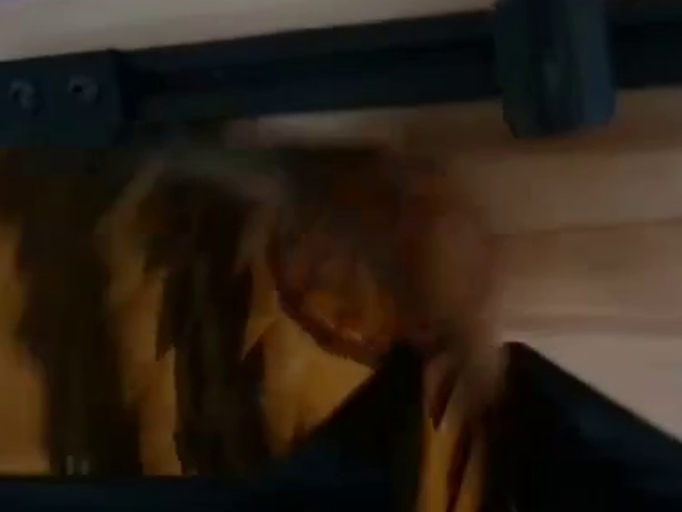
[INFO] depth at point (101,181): 6.6 inches
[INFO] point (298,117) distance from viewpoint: 6.8 inches
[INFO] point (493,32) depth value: 5.2 inches
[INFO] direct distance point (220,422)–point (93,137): 3.4 inches
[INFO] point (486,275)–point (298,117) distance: 2.8 inches
